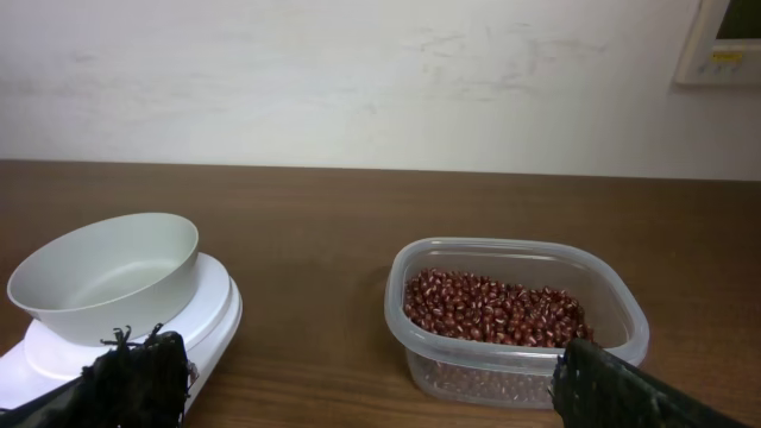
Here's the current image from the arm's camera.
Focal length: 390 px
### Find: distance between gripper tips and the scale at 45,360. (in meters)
I'd put it at 0.291m.

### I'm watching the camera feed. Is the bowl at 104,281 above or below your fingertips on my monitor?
In the camera image, the bowl at 104,281 is above the fingertips.

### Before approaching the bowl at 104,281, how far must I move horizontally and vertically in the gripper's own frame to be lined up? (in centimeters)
Move the gripper 23.3cm to the left and 11.6cm down.

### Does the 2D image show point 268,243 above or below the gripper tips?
Point 268,243 appears above the gripper tips in the 2D image.

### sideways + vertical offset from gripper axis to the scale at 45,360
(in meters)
Move 0.229m to the left and 0.130m down.

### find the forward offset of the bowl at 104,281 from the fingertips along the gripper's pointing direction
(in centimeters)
Close to 19.8cm.

